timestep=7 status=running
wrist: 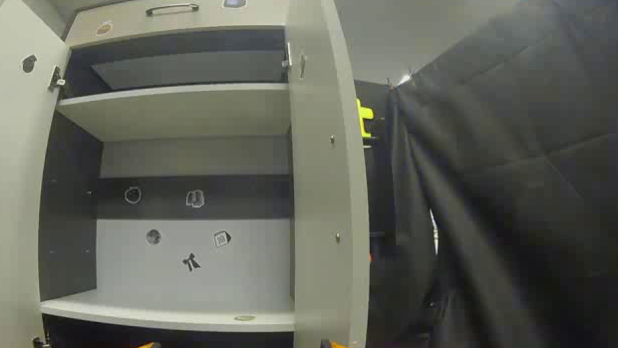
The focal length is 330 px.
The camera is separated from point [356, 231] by 22 centimetres.
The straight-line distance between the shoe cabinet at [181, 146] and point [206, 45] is 30 centimetres.
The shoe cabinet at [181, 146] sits 76 centimetres from the camera.
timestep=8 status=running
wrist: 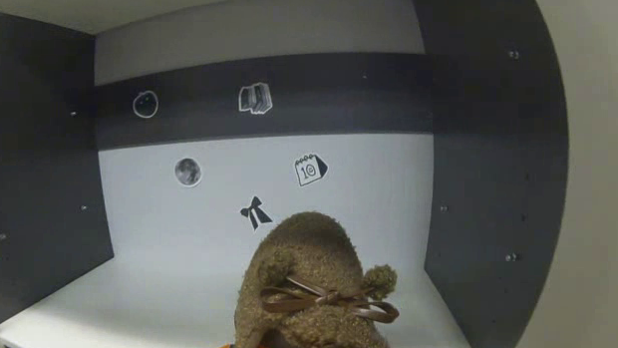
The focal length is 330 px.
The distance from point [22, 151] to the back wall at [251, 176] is 30 centimetres.
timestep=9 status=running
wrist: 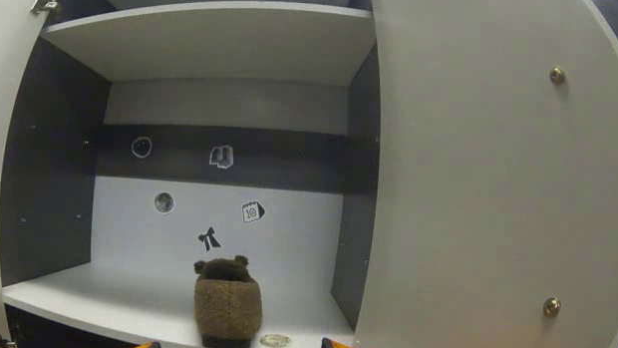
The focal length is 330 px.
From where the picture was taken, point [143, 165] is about 55 centimetres away.
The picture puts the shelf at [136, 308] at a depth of 34 centimetres.
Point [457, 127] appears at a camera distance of 19 centimetres.
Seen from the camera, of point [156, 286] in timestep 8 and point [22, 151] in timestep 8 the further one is point [156, 286] in timestep 8.
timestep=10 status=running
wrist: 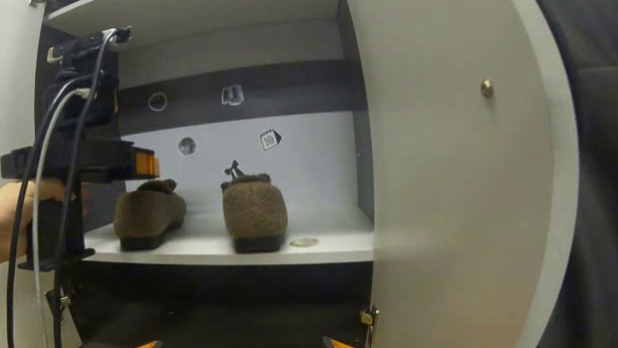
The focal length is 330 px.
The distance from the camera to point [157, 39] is 57 centimetres.
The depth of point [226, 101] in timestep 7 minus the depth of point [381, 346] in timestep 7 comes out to -47 centimetres.
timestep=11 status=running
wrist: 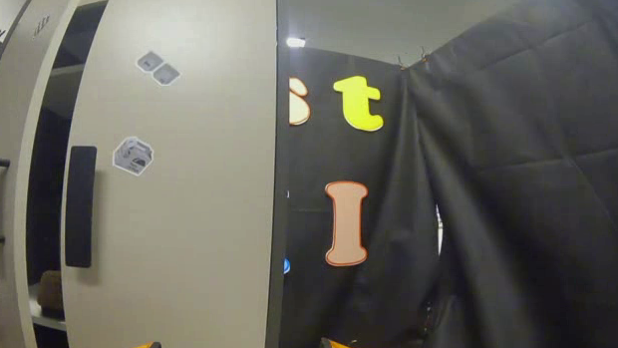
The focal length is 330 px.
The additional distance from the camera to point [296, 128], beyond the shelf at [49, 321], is 86 centimetres.
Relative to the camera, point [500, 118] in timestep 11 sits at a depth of 84 centimetres.
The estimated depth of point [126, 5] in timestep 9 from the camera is 49 centimetres.
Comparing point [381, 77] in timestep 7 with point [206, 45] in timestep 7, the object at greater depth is point [381, 77] in timestep 7.
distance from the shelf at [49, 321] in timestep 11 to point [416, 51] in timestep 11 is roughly 166 centimetres
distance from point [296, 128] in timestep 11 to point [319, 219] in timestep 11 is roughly 38 centimetres
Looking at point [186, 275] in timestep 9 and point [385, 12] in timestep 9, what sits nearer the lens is point [385, 12] in timestep 9.
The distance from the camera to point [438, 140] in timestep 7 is 123 centimetres.
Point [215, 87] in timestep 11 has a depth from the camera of 36 centimetres.
